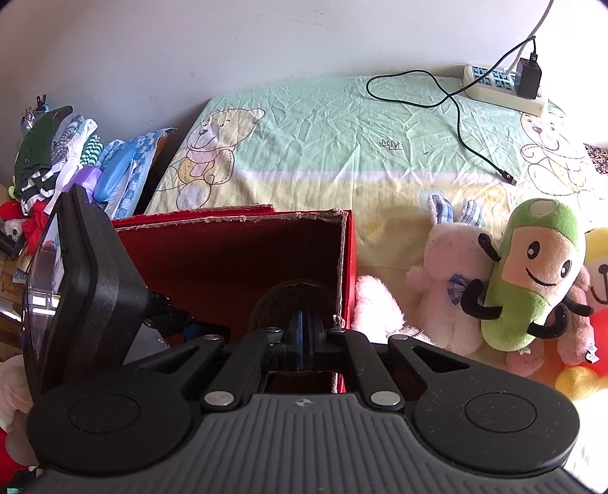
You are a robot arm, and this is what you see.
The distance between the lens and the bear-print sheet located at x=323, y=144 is 35.8 cm.
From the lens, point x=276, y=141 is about 38.2 cm away.
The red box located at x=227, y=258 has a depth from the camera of 22.4 cm.
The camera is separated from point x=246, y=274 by 24.3 cm.
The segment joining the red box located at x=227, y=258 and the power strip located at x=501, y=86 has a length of 47.0 cm.
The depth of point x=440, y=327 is 20.1 cm.
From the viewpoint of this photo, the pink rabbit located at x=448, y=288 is 19.8 cm away.
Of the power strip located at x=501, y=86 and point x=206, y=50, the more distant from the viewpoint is point x=206, y=50.
